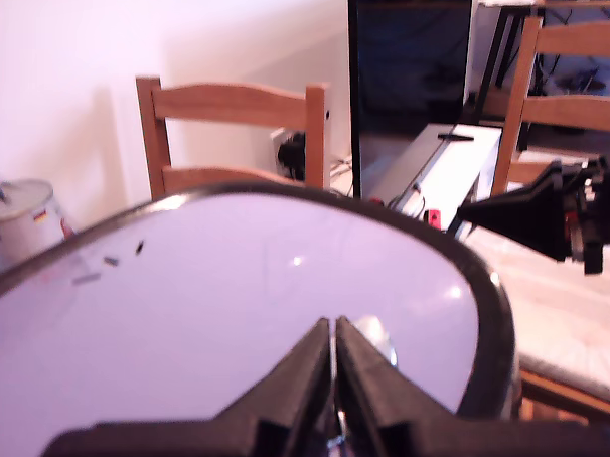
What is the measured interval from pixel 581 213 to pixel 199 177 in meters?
0.573

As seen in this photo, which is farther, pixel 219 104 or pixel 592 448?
pixel 219 104

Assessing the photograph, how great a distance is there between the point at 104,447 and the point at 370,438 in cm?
4.6

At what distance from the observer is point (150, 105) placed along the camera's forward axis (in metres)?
0.732

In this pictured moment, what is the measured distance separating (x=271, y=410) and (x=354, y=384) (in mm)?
21

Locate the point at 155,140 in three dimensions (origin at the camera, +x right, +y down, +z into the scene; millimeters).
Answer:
(-245, -145, 753)

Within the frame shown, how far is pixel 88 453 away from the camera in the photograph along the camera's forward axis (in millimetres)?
55

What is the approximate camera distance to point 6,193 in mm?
506

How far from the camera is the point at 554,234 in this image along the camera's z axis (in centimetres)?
33.3

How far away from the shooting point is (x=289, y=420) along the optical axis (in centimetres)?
7.9

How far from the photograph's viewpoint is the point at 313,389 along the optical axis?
0.095 m

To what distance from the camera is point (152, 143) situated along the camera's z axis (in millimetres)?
757

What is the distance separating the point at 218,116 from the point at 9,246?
0.345 m

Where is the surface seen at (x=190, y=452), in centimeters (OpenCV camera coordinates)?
(-1.3, 2.6, 5.4)

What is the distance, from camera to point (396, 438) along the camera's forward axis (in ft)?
0.210

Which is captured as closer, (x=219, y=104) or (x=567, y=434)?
(x=567, y=434)

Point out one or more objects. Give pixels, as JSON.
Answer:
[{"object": "round metal button", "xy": [379, 343]}]

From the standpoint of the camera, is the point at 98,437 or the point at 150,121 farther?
the point at 150,121
